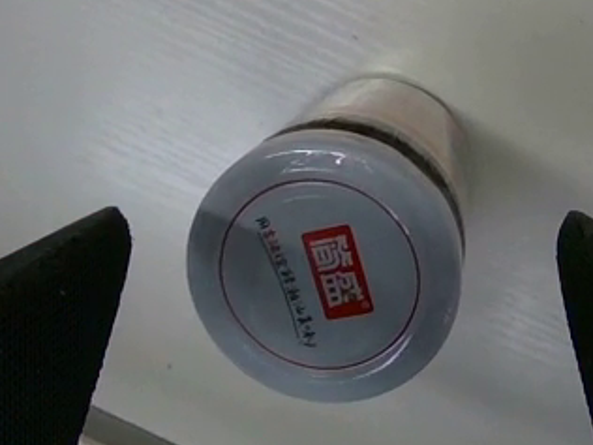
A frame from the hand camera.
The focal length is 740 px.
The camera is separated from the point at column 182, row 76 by 25.6 cm.
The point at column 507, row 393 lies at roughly 26.5 cm from the camera.
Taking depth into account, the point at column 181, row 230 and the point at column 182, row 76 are 5.7 cm apart.
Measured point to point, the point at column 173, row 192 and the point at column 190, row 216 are 1.1 cm apart.
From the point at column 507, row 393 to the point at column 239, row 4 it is 16.5 cm.
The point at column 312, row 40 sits 24.0 cm from the camera.
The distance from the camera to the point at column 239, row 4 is 24.3 cm.
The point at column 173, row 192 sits 27.1 cm from the camera.
